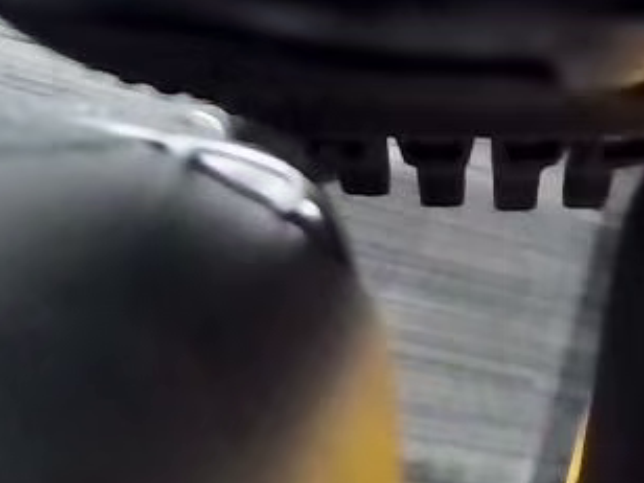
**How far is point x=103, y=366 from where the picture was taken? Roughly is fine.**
approx. 7 cm

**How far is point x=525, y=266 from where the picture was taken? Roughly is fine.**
approx. 68 cm

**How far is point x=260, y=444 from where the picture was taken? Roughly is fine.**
approx. 8 cm

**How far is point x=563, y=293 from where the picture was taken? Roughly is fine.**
approx. 68 cm

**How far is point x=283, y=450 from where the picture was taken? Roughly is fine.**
approx. 8 cm

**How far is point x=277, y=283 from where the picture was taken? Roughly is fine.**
approx. 11 cm

